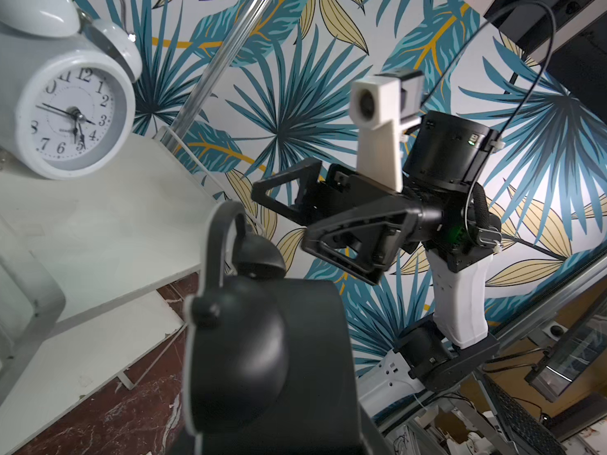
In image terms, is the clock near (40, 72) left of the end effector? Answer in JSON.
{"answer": true}

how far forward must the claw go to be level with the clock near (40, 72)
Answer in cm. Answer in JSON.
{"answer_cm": 9.6}

